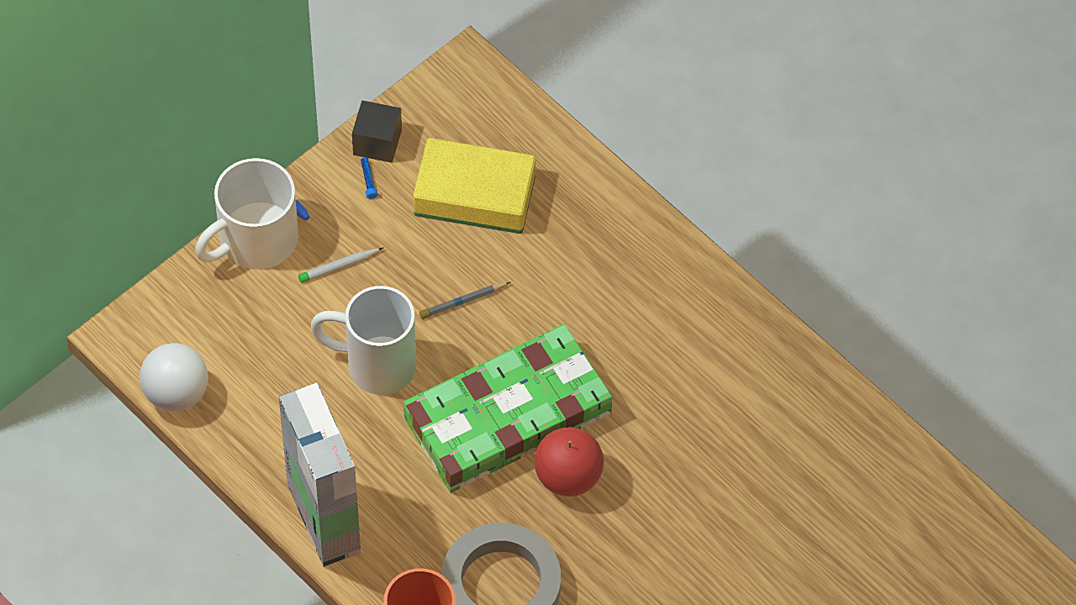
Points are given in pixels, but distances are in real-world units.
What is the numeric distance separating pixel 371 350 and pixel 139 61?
602 mm

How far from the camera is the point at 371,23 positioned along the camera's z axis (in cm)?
485.1

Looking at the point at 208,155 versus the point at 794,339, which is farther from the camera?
the point at 208,155

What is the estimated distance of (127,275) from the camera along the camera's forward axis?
4.580 m

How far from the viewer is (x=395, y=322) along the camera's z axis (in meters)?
3.897

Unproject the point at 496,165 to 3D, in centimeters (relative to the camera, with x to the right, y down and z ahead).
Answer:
(-4.2, -13.7, 398.9)

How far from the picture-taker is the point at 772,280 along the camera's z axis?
4.672 metres

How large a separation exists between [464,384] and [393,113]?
0.319 m

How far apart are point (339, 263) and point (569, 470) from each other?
34.7 centimetres

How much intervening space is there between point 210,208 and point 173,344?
2.550 ft

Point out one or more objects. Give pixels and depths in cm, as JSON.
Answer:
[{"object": "ball", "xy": [173, 377], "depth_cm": 383.5}, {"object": "bolt", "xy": [368, 179], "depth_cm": 401.3}]

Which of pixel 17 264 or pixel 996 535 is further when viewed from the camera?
pixel 17 264

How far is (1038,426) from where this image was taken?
15.013 feet

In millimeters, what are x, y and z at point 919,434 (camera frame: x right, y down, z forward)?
(373, 130, 3881)

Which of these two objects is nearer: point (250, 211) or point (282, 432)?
point (282, 432)

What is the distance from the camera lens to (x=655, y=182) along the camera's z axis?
4739 mm

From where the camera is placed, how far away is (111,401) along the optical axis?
15.035 feet

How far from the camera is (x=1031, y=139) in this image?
4774 mm
